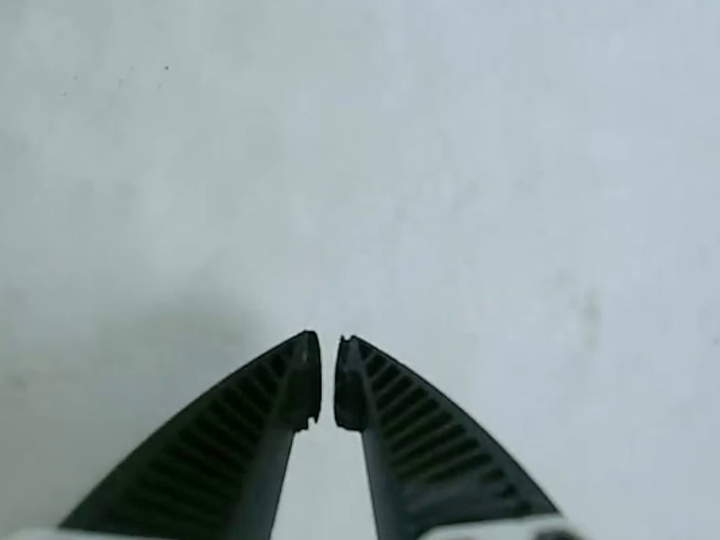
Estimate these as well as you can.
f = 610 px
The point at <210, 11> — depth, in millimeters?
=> Close to 182 mm.
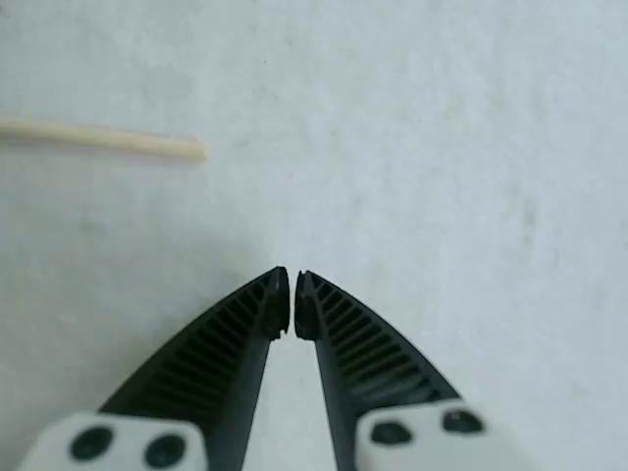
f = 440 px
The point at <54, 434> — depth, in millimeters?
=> Close to 74 mm.
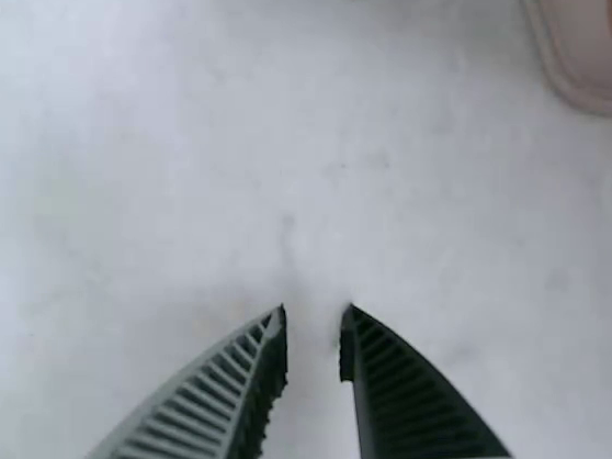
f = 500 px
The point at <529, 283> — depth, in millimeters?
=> Close to 156 mm.
